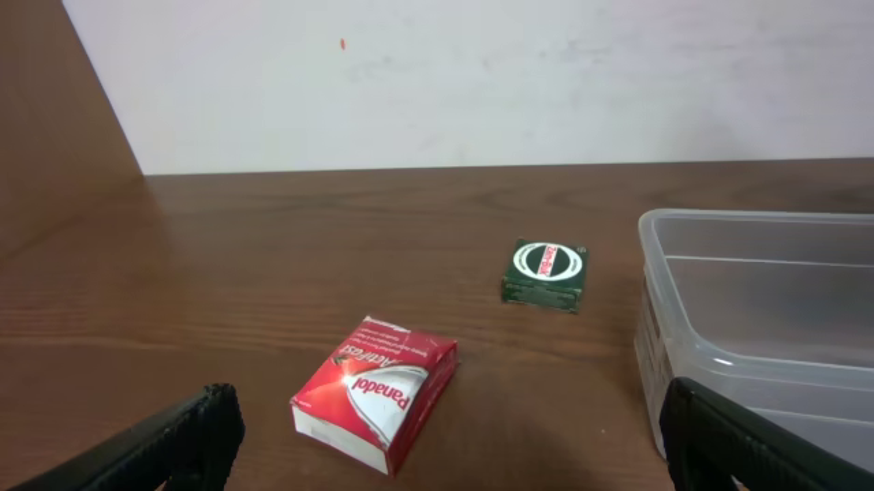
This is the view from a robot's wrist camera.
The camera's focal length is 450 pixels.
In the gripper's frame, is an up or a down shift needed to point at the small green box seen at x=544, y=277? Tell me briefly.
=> It's down in the gripper's frame.
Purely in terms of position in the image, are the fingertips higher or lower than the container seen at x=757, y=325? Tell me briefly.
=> The fingertips are lower in the image.
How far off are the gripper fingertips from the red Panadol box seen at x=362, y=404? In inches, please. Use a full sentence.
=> From the end effector fingertips to the red Panadol box seen at x=362, y=404 it is 6.8 inches.
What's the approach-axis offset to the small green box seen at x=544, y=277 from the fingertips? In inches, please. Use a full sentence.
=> The approach-axis offset between the TCP and the small green box seen at x=544, y=277 is 9.2 inches.
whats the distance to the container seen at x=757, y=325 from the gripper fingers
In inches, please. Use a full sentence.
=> Right now, the container is 12.8 inches from the gripper tips.
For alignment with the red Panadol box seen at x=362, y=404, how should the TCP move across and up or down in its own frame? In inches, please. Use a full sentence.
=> Move the gripper 1.7 inches to the left and 4.7 inches down.
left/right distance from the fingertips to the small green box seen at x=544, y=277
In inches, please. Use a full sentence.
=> Taken left-right from the claw, the small green box seen at x=544, y=277 is located 3.2 inches to the right.
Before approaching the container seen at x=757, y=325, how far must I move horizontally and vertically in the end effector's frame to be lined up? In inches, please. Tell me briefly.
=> Shift 9.1 inches to the right and 4.8 inches down.
